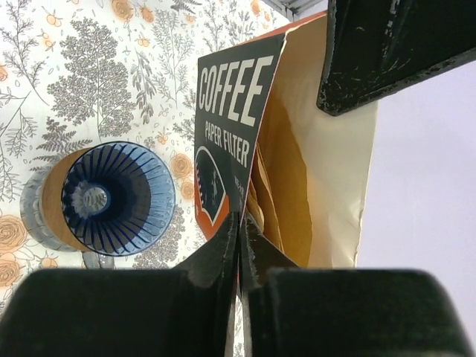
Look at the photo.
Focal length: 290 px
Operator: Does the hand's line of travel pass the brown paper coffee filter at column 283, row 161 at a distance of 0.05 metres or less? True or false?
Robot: true
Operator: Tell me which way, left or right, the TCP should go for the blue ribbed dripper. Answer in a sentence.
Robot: Aligning the TCP with the blue ribbed dripper requires a shift to the left.
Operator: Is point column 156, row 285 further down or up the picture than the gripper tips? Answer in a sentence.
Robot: In the picture, point column 156, row 285 appears further down.
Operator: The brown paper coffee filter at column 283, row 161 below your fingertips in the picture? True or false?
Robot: False.
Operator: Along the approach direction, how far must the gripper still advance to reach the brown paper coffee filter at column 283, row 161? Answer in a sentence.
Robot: The axial distance from the jaws to the brown paper coffee filter at column 283, row 161 is 0.026 metres.
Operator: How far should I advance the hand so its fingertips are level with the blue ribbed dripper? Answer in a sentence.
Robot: To be level with the blue ribbed dripper, the gripper must still advance 0.102 metres.
